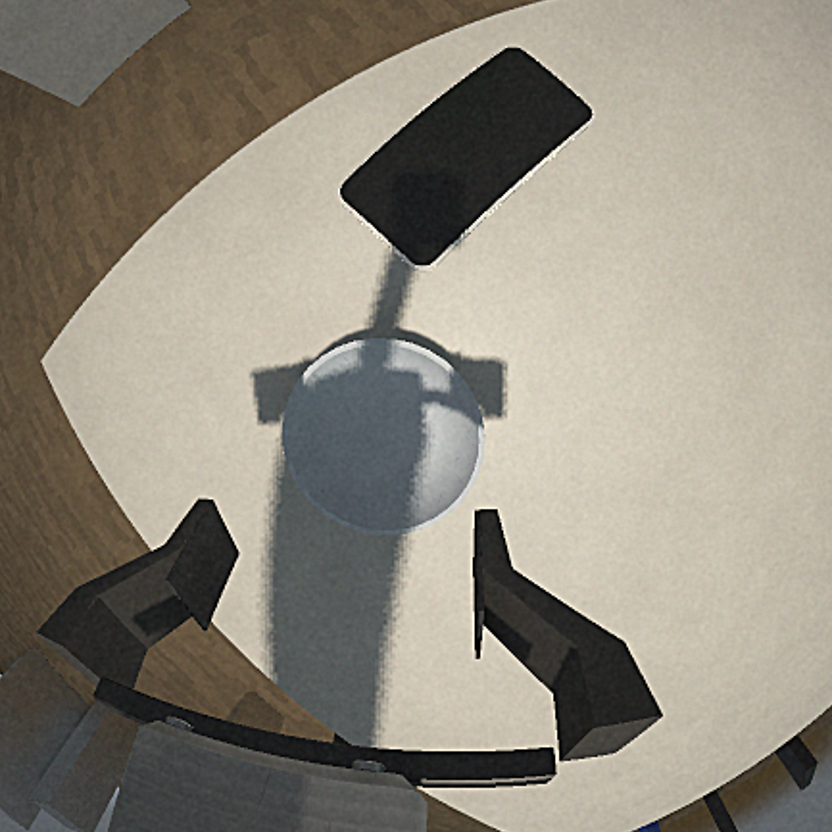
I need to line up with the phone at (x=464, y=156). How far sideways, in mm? About 33 mm right, I think.
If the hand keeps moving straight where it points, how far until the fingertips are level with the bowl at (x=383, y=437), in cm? That'd be 11.5 cm.
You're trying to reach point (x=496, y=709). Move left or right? It's right for point (x=496, y=709).
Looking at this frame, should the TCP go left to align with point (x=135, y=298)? Yep.
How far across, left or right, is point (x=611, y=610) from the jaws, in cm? Just about 14.4 cm right.
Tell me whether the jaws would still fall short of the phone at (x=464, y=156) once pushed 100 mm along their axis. Yep.
